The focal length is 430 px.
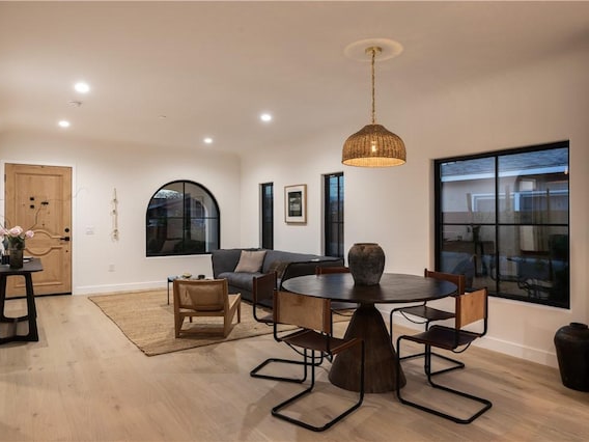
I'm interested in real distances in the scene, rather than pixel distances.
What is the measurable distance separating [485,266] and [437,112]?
1.67m

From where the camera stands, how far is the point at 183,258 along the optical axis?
8.02 metres

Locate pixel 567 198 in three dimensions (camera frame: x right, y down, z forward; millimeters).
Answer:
(2280, -186, 3497)

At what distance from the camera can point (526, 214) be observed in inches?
150

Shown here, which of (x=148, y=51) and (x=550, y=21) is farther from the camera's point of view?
(x=148, y=51)

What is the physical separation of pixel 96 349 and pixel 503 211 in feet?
13.3

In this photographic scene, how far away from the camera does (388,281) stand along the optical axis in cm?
333

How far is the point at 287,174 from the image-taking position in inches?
276

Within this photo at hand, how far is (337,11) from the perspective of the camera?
8.85 feet

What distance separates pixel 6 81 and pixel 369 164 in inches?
138

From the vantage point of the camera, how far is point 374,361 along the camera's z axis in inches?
122

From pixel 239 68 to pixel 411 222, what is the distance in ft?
8.10

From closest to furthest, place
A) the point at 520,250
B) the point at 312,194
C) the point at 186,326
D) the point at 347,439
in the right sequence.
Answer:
the point at 347,439 → the point at 520,250 → the point at 186,326 → the point at 312,194

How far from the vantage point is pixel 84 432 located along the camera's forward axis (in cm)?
250

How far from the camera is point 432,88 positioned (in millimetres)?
4226

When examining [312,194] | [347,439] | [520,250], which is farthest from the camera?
[312,194]

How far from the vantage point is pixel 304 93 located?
4.47 metres

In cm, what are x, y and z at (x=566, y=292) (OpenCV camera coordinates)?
(227, 59, 350)

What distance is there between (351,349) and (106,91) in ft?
11.6

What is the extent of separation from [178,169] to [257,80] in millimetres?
4330

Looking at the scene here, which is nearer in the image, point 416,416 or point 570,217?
point 416,416

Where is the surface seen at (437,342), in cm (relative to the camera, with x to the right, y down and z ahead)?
(93, 79, 274)

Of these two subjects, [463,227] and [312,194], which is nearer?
[463,227]
